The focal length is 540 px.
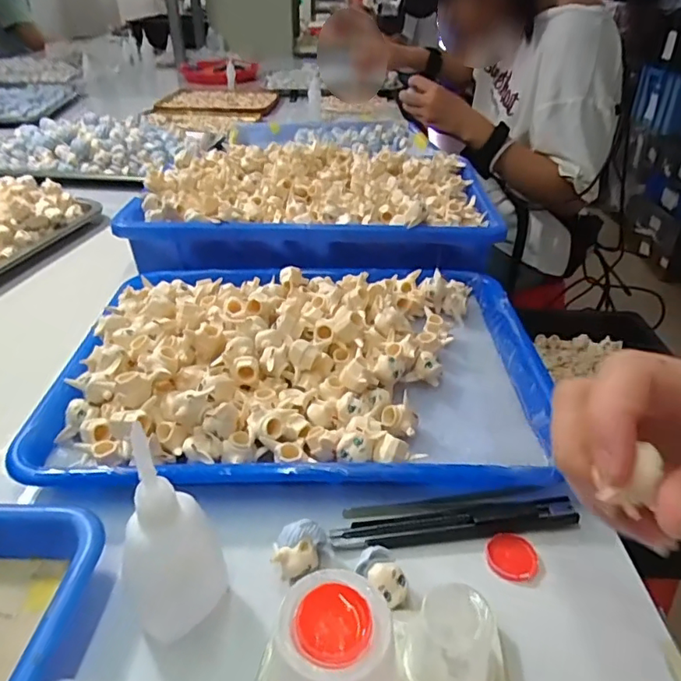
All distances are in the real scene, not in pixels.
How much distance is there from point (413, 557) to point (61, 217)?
1.740ft

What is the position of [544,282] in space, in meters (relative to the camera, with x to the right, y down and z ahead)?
(0.401, -0.114, 1.065)

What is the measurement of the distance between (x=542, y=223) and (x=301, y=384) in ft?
2.581

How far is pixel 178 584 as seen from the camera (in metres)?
0.236

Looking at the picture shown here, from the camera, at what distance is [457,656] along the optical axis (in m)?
0.232

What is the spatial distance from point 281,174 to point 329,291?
8.63 inches

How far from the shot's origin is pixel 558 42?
2.698 ft

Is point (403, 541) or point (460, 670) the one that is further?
point (403, 541)

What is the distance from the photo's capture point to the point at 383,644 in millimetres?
181

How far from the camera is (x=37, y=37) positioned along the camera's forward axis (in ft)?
6.337

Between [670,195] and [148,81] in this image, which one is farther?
[670,195]

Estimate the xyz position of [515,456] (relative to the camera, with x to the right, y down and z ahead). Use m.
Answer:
(0.105, 0.070, 0.326)

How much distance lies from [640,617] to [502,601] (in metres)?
0.064

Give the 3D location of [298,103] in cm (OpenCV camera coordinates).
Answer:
(-9.5, -54.0, 123.0)

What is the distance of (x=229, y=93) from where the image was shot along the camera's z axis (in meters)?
1.234

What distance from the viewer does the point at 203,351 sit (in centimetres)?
37.6

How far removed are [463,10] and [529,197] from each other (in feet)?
1.085

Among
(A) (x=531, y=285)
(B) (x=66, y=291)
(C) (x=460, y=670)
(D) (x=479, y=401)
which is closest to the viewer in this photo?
(C) (x=460, y=670)

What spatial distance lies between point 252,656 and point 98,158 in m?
0.728

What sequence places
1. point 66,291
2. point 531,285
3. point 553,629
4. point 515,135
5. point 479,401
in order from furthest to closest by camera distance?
point 531,285
point 515,135
point 66,291
point 479,401
point 553,629

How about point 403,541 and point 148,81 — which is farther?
point 148,81

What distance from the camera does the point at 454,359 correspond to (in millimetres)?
415

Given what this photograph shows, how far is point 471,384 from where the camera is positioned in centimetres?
39.4
